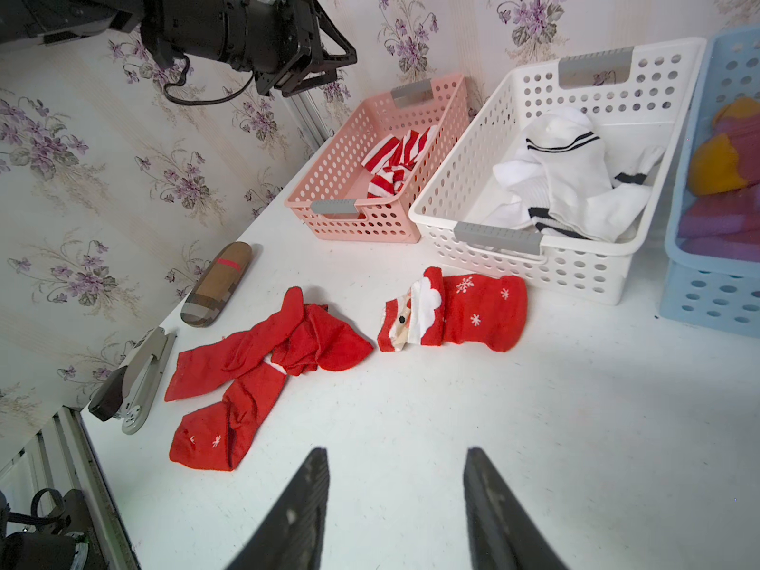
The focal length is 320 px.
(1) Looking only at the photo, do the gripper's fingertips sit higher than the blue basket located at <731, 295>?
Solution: No.
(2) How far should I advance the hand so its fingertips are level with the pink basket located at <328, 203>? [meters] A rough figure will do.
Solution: 0.37 m.
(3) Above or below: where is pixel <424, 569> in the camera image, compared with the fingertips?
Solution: Below.
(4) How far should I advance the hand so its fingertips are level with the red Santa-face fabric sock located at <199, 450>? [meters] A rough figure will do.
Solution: 0.18 m.
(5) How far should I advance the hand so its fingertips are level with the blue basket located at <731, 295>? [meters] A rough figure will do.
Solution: 0.13 m.
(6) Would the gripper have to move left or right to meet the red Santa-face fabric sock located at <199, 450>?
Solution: Left.
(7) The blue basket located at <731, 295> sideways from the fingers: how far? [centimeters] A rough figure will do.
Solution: Right by 23 cm.
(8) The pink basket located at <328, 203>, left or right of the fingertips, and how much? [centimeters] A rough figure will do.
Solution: Left by 9 cm.
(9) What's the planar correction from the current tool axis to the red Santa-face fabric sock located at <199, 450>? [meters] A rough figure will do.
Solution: Left by 0.22 m / down by 0.23 m.
